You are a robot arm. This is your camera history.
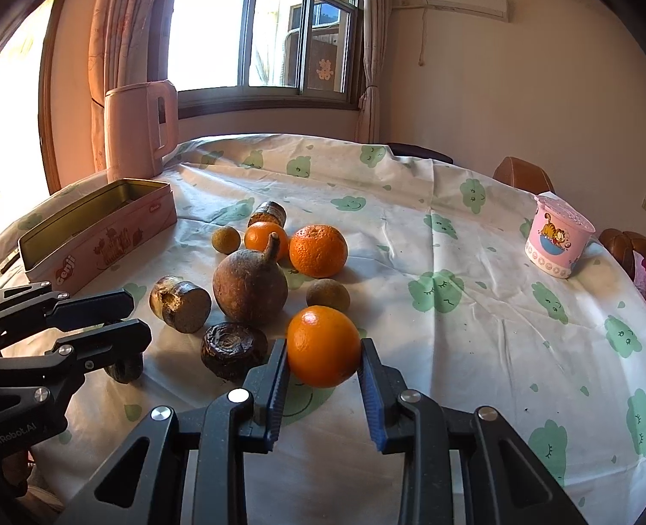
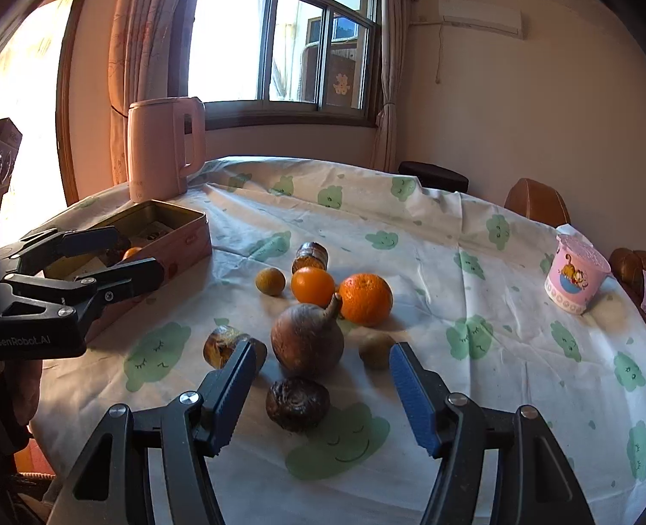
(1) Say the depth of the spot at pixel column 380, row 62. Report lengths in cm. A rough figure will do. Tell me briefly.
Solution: Its depth is about 181 cm.
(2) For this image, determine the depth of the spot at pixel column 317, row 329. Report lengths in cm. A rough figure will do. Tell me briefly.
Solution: Around 15 cm.
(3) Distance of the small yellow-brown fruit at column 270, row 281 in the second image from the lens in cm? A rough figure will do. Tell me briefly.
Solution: I'd say 23 cm.
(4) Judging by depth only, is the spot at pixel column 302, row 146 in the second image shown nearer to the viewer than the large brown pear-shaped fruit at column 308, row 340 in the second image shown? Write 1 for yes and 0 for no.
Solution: 0
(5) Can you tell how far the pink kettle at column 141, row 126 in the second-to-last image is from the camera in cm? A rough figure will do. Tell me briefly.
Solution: Roughly 38 cm from the viewpoint.
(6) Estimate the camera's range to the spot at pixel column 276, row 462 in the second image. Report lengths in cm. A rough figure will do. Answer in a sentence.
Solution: The camera is 11 cm from the spot at pixel column 276, row 462 in the second image.
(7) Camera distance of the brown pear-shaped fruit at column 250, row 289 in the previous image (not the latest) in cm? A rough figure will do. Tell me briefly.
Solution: Close to 14 cm.
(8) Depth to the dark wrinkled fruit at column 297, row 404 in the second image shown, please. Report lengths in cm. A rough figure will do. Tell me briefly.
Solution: Looks like 13 cm.
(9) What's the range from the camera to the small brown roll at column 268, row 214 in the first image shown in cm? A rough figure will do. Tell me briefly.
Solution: Around 23 cm.
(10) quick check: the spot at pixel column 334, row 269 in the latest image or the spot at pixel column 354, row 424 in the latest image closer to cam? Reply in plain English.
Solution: The spot at pixel column 354, row 424 in the latest image.
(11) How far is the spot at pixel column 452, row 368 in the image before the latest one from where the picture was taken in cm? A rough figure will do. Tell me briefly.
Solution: 14 cm or so.
